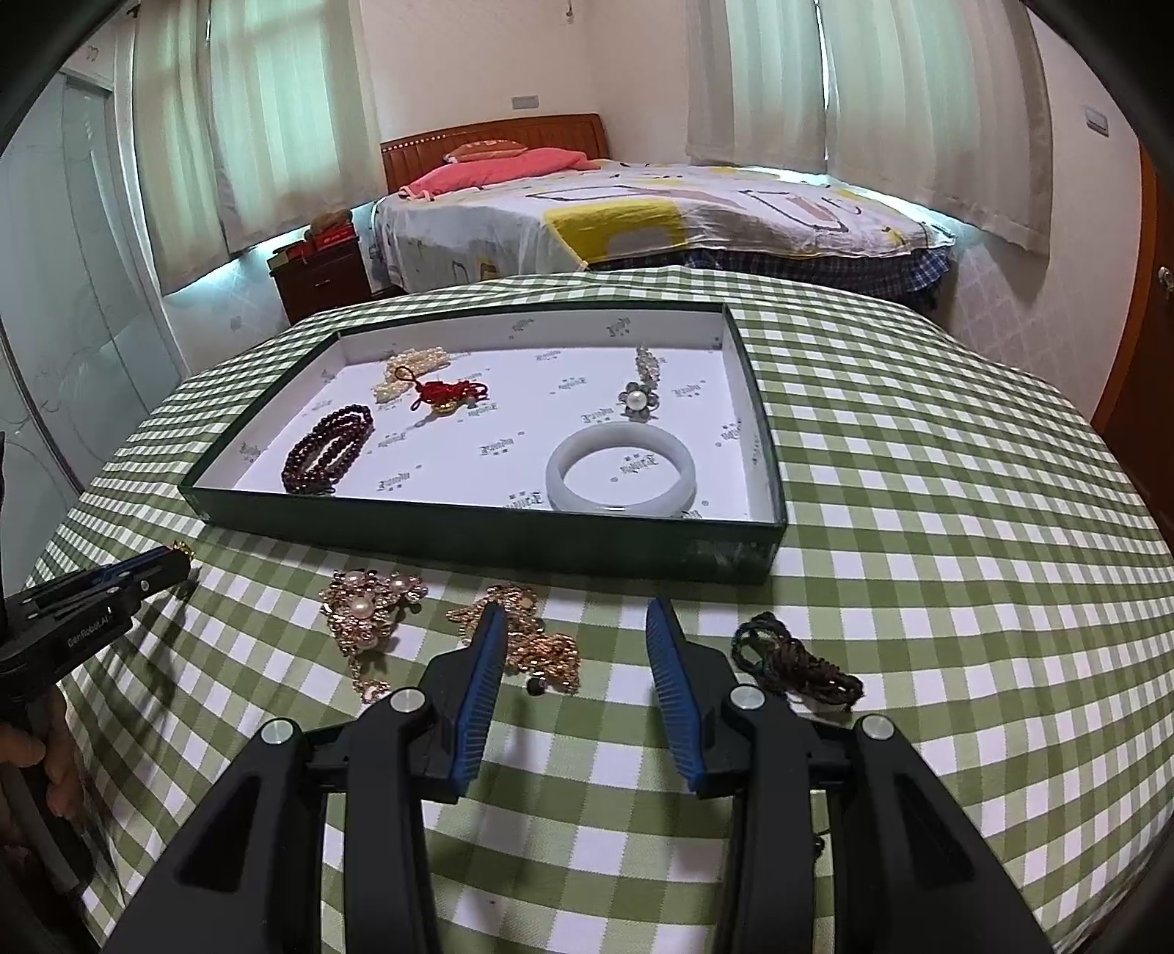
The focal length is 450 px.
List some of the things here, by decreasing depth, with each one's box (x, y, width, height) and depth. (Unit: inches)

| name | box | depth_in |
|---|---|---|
| dark wooden nightstand | [271, 239, 100, 87] | 68.2 |
| red pillow | [443, 139, 85, 24] | 66.5 |
| red pillow | [399, 148, 200, 51] | 64.1 |
| bed | [372, 114, 580, 199] | 20.8 |
| white pearl necklace | [373, 347, 78, 57] | 12.6 |
| red knotted cord | [395, 365, 94, 46] | 10.4 |
| silver pearl brooch | [619, 345, 41, 78] | 9.4 |
| dark red bead bracelet | [281, 404, 92, 91] | 9.2 |
| white jade bangle | [546, 422, 150, 95] | 8.9 |
| rose gold pearl brooch | [320, 569, 108, 133] | 6.0 |
| rose gold chain necklace | [446, 585, 134, 109] | 5.7 |
| dark braided cord | [731, 612, 133, 98] | 5.0 |

